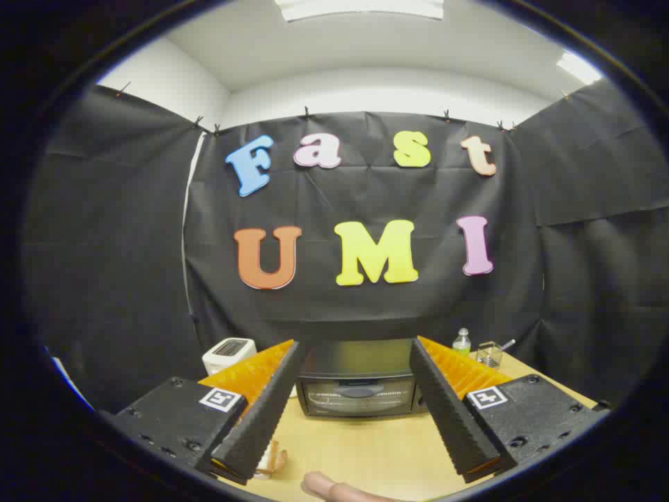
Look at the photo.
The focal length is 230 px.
[request] Would the spot at (274, 286) be more than 2000 mm from the camera in this shot? (yes/no)
[reply] No.
[request] Tell which is farther away: the spot at (224, 117) or the spot at (272, 178).
[reply] The spot at (224, 117).
[request] Need depth of the spot at (258, 217) from the camera.
[reply] About 1025 mm.
[request] Straight-line distance, the spot at (258, 217) to the spot at (224, 117)?
[reply] About 1077 mm.
[request] Estimate how far from the lens the spot at (500, 143) is.
[reply] About 1019 mm.
[request] What's the depth to the spot at (382, 95)?
[reply] About 1177 mm.
